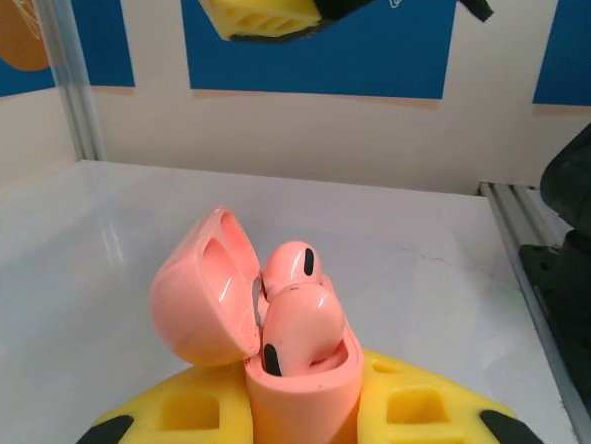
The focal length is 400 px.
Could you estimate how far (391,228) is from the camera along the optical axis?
1.594ft

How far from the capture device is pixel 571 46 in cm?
51.6

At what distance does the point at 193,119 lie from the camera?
709 mm

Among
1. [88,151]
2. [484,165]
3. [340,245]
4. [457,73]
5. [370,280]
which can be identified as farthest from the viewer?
[88,151]

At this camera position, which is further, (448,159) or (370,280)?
(448,159)

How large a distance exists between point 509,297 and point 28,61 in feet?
2.57

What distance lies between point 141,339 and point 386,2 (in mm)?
531

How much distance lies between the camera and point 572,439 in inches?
9.25

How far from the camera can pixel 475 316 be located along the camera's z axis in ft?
1.10

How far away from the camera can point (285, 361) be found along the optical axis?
0.220 ft

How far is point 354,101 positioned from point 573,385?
0.47 metres

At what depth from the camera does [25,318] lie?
34.1 centimetres

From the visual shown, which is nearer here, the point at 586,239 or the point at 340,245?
the point at 586,239

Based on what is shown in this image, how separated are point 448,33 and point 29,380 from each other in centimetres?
61.5

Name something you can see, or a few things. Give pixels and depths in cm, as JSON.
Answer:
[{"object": "lid", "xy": [204, 291], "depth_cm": 5.9}]

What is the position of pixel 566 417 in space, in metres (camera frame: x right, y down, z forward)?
(0.175, 0.126, 0.248)

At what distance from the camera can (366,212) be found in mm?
525

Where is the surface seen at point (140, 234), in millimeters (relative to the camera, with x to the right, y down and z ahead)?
(-188, 15, 479)
